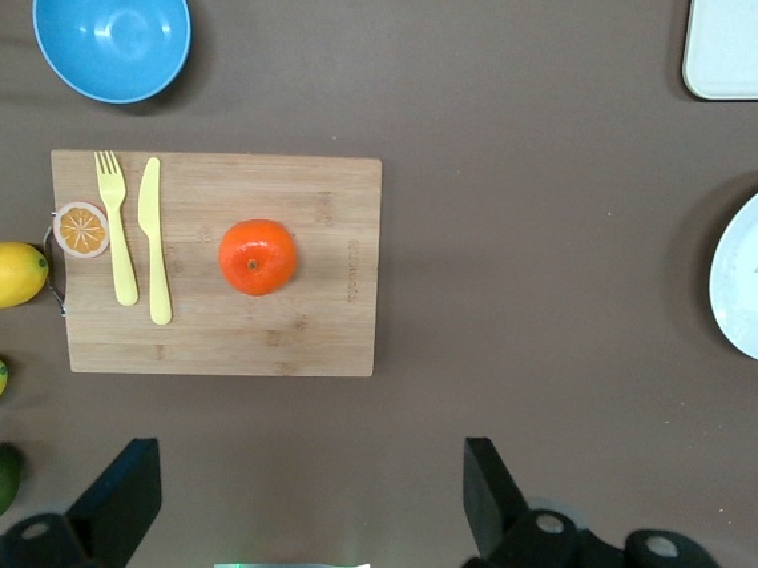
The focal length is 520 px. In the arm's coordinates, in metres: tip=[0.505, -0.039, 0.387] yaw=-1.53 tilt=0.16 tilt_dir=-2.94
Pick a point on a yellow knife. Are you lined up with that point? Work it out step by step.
Yellow knife: at (150, 182)
Spot straight below the gripper: (326, 224)
Offset right in the picture ≈ -0.173 m
Offset up in the picture ≈ 0.047 m
Picture right, in the arm's axes = (cos(yaw), sin(yaw)) = (cos(-1.53), sin(-1.53)) = (0.041, -0.999)
Picture up, in the arm's axes = (-sin(yaw), cos(yaw)) = (0.999, 0.041)
Move = offset right × picture right + offset up × picture up = -0.173 × (0.041, -0.999) + 0.047 × (0.999, 0.041) = (0.040, 0.175) m
New position = tip + move = (0.505, -0.039) + (0.040, 0.175) = (0.545, 0.136) m
Distance to move = √(0.040² + 0.175²) = 0.180 m
Lined up (within 0.02 m)? 0.180 ≥ 0.02, so no
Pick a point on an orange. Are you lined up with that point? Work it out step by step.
Orange: at (257, 254)
Spot straight below the gripper: (326, 224)
Offset right in the picture ≈ -0.064 m
Offset up in the picture ≈ -0.015 m
Picture right, in the arm's axes = (cos(yaw), sin(yaw)) = (cos(-1.53), sin(-1.53)) = (0.041, -0.999)
Picture up, in the arm's axes = (-sin(yaw), cos(yaw)) = (0.999, 0.041)
Move = offset right × picture right + offset up × picture up = -0.064 × (0.041, -0.999) + (-0.015) × (0.999, 0.041) = (-0.018, 0.063) m
New position = tip + move = (0.505, -0.039) + (-0.018, 0.063) = (0.487, 0.024) m
Distance to move = √((-0.018)² + 0.063²) = 0.066 m
Lined up (within 0.02 m)? 0.066 ≥ 0.02, so no
